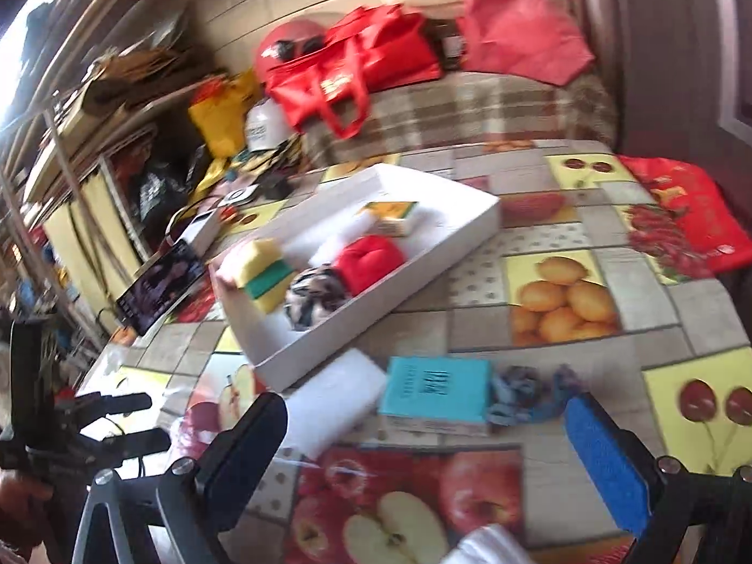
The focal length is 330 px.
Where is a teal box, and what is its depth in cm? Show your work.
Location: (443, 396)
Opposite edges: (385, 391), (489, 398)
Apparent size = sqrt((489 - 385)**2 + (398 - 391)**2) = 104 px
True size ~ 6.9 cm
Depth = focal length * true size / apparent size = 330 * 6.9 / 104 = 21.9 cm
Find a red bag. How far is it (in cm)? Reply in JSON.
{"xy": [377, 47], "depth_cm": 53.6}
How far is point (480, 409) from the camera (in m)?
0.20
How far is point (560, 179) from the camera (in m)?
0.43
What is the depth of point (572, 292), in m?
0.28
